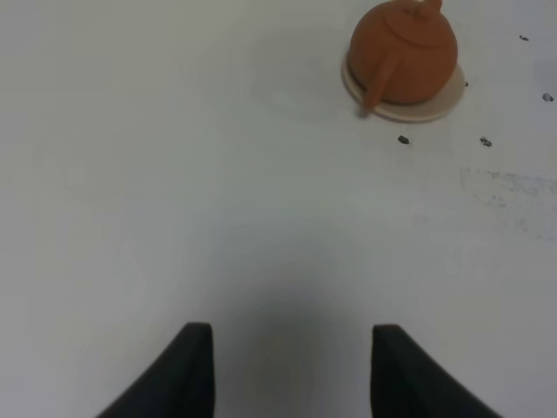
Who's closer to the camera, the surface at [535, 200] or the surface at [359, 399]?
surface at [359, 399]
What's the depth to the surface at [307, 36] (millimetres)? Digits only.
497
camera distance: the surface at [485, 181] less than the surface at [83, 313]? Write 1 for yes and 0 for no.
0
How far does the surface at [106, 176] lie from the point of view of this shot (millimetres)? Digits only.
396
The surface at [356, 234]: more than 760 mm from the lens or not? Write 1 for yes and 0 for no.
0
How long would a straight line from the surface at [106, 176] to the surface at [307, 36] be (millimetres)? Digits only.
231
